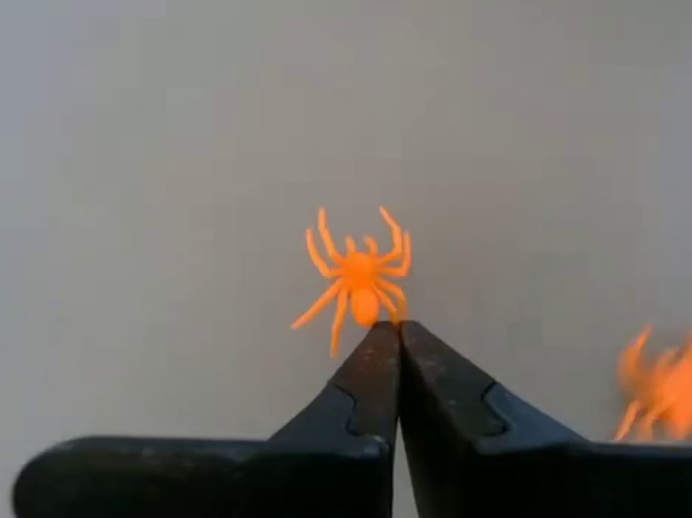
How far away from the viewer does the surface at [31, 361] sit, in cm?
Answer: 13.2
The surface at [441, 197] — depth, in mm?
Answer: 125
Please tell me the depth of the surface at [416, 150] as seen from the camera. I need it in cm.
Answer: 12.6
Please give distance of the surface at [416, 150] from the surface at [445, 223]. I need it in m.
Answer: 0.021
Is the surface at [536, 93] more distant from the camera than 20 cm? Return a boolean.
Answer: False
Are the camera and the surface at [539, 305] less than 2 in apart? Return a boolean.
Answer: False
